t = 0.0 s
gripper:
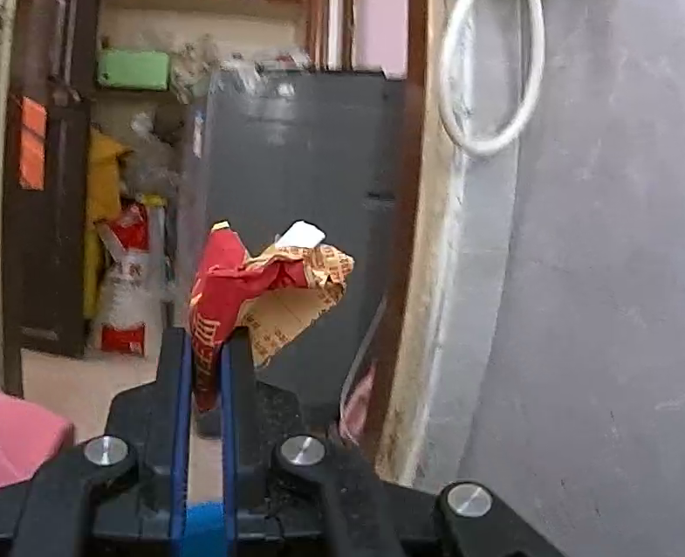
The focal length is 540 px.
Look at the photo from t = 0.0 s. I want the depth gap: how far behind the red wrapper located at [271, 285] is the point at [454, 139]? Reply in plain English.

That's about 57.6 cm.

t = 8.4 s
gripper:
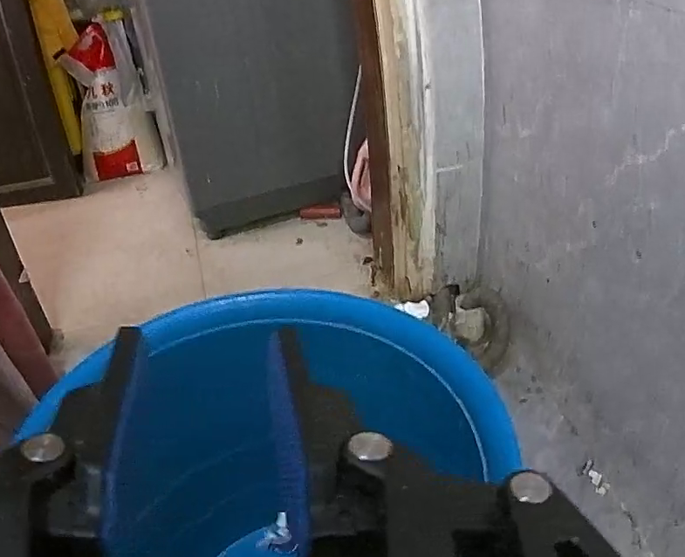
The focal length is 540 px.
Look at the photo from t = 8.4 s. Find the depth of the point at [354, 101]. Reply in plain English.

Estimated at 111.1 cm.

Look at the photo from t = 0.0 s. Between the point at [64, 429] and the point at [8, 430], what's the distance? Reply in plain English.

It's about 4.7 cm.

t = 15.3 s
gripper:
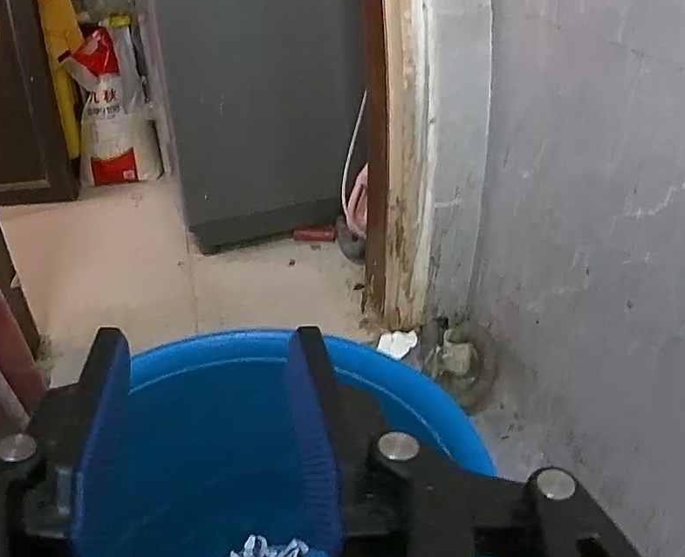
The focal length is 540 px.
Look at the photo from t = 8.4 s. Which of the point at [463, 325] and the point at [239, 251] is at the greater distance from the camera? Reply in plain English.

The point at [239, 251] sits farther back.

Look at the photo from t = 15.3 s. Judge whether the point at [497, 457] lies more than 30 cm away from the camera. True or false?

True.

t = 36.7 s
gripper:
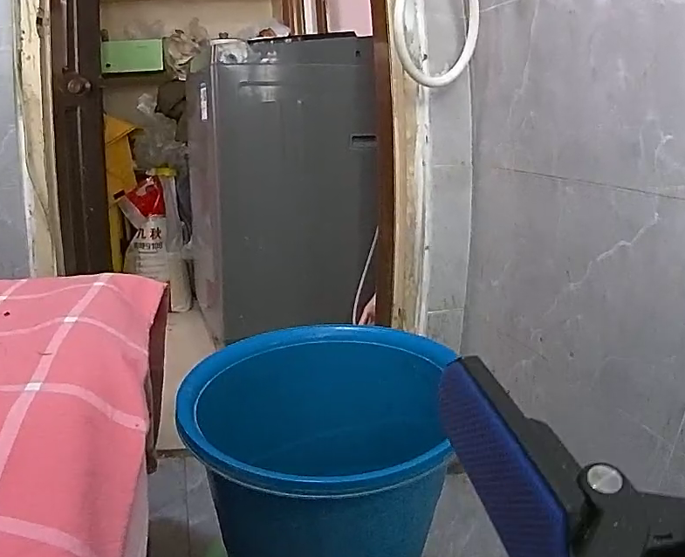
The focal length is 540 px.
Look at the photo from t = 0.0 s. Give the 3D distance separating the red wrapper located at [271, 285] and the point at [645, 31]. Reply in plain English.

Straight line: 63.6 cm.

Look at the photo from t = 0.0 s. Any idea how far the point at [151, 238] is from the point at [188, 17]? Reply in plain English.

Roughly 89.5 cm.

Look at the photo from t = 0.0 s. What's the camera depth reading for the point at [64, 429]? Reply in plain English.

It's roughly 33.9 cm from the lens.

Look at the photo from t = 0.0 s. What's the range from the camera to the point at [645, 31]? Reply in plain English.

About 52.4 cm.

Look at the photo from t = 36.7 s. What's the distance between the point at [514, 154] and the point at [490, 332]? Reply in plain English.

33.8 cm

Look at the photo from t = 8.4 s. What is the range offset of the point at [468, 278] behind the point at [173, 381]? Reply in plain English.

Around 62.1 cm, I think.

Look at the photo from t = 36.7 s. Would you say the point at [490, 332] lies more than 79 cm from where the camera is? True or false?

True.

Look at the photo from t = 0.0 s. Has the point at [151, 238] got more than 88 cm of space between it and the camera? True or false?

True.

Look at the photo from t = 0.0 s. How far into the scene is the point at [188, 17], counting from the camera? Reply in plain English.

It's 179.5 cm away.

